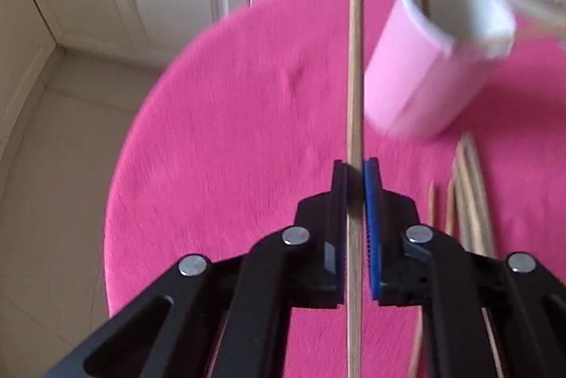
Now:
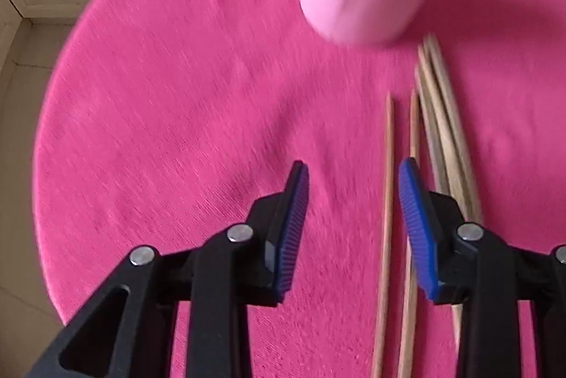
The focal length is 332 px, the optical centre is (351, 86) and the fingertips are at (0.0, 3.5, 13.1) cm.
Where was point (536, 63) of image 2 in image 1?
[554, 153]
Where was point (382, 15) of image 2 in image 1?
[432, 120]
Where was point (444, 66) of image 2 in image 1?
[477, 159]
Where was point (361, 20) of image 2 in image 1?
[415, 123]
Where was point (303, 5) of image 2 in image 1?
[366, 104]
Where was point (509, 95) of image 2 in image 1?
[528, 182]
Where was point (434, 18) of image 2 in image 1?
[472, 116]
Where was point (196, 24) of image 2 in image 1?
[270, 108]
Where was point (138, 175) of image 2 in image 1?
[219, 237]
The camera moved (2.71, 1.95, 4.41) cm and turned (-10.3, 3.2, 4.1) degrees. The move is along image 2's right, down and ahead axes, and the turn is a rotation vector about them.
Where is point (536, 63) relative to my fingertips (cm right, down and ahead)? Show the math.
In image 1: (554, 153)
Lens distortion: too large to triangulate
Depth by eye ≈ 25.8 cm
Right of the camera ≈ 16.1 cm
Down from the camera ≈ -2.0 cm
From the fingertips = (right, down, depth) − fingertips = (16.1, -2.0, 25.8) − (0.0, 3.5, 13.1) = (16.1, -5.5, 12.7) cm
If I closed now, would that point be between the fingertips? no
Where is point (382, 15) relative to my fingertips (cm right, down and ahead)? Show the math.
In image 1: (432, 120)
Lens distortion: small
Without the rotation = (432, 120) rotated by (10.3, -3.2, -4.1) degrees = (413, 55)
Disparity in y = 55 − 15 = 40 px
Pixels from centre = 55 − 86 = -31 px
Depth = (focal length × move down − pixels from centre × move ahead) / disparity = (332 × 1.95 − (-31) × 4.41) / 40 = (647.4 − (-136.71)) / 40 = 784.11 / 40 = 19.6 cm
Right of the camera = (x − centre x) × depth / focal length = (382 − 351) × 19.6 / 332 = 1.8 cm
Down from the camera = (y − centre y) × depth / focal length = (15 − 86) × 19.6 / 332 = -4.2 cm
From the fingertips = (right, down, depth) − fingertips = (1.8, -4.2, 19.6) − (0.0, 3.5, 13.1) = (1.8, -7.7, 6.5) cm
If I closed now, would that point be between the fingertips? no
